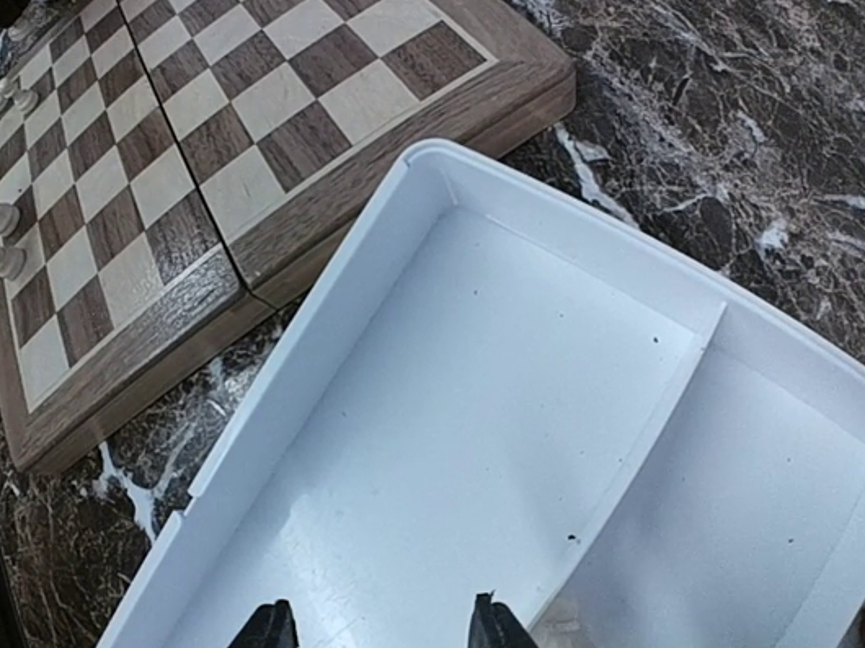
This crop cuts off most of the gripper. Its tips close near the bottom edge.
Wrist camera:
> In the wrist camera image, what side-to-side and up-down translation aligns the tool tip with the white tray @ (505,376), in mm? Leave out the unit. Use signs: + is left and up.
[-40, 2]
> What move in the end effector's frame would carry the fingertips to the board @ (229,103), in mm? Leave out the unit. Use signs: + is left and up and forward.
[65, 86, 178]
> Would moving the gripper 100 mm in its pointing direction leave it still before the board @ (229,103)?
yes
